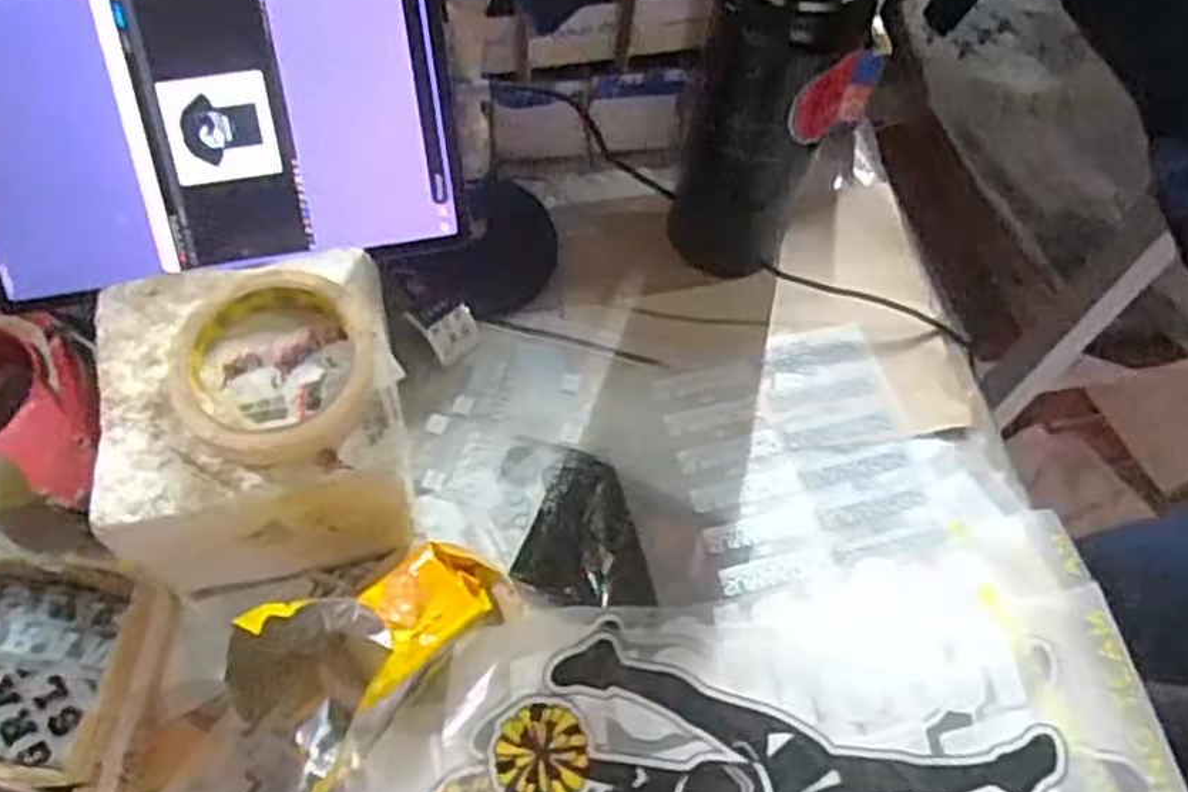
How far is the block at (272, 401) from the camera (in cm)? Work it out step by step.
Edge pixels: (251, 266), (251, 586)
Physical size ≈ 16.8 cm
Size in pixels = 586 - 266 = 320 px
Focal length ≈ 940 px
Depth = focal length × physical size / size in pixels = 940 × 16.8 / 320 = 49.4 cm
